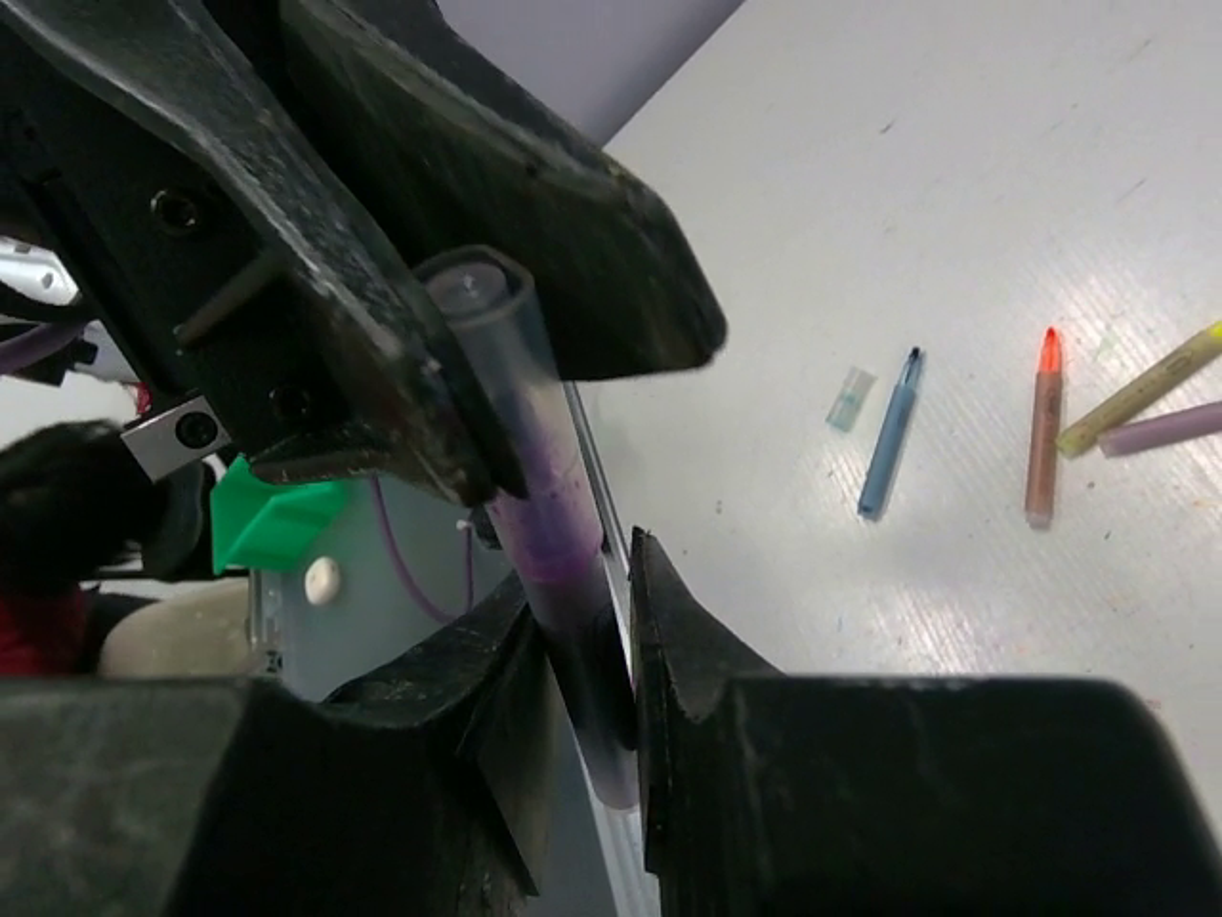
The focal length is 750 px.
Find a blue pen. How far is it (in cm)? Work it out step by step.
Position in the image: (881, 476)
Endpoints: (867, 519), (919, 349)
Apparent size = sqrt((919 - 867)**2 + (519 - 349)**2) = 178 px
Real size ~ 10.7 cm
Distance from the camera = focal length * real size / apparent size = 750 * 10.7 / 178 = 45.1 cm
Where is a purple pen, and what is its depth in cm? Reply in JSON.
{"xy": [1180, 430], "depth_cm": 35.2}
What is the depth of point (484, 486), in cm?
5.7
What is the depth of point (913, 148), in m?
0.492
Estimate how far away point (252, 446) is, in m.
0.115
